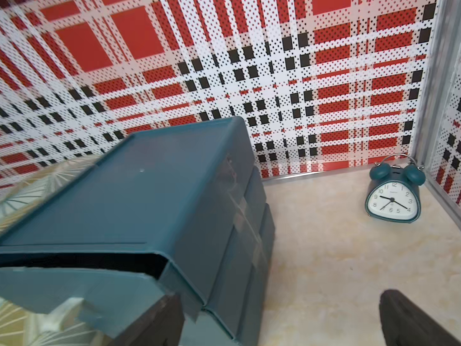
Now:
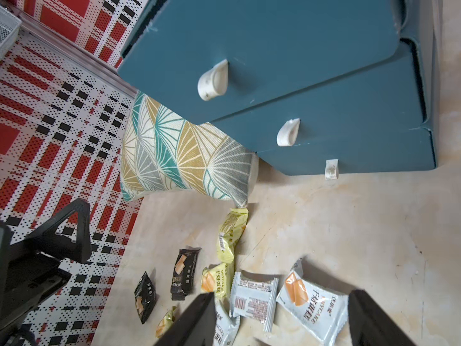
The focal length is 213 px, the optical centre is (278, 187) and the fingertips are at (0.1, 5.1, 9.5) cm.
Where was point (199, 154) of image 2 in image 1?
[22, 330]
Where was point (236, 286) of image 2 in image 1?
out of view
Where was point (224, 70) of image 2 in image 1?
[77, 307]
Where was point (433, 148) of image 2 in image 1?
out of view
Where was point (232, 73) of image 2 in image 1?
[87, 302]
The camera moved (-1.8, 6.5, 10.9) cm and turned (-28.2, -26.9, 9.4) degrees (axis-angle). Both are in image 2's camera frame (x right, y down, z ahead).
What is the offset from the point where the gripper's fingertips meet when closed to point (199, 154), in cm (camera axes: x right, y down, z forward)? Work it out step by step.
Match in image 1: (22, 330)
Lens distortion: small, but non-square pixels can throw off triangulation
Depth ≈ 28.0 cm
Right of the camera ≈ -10.3 cm
Down from the camera ≈ -4.1 cm
Offset = (right, down, depth) - fingertips = (-10.3, -4.1, 28.0) - (0.1, 5.1, 9.5) = (-10.4, -9.2, 18.5) cm
Would closing now pinch that exact spot? no
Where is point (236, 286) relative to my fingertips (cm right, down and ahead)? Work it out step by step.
Match in image 1: out of view, so can't triangulate
Depth ≈ 30.0 cm
Right of the camera ≈ -5.9 cm
Down from the camera ≈ 12.9 cm
Offset = (right, down, depth) - fingertips = (-5.9, 12.9, 30.0) - (0.1, 5.1, 9.5) = (-6.0, 7.8, 20.5) cm
Would closing now pinch that exact spot? no
